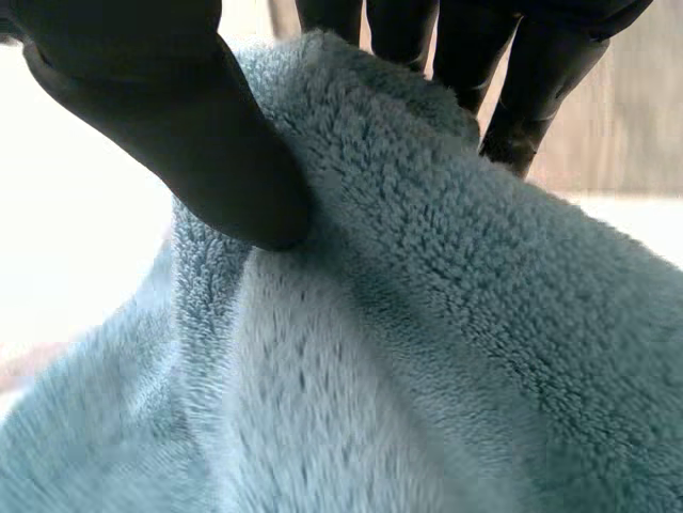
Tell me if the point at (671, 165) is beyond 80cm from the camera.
No
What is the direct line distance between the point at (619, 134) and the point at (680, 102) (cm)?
6.3
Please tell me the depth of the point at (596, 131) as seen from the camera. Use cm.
52.0
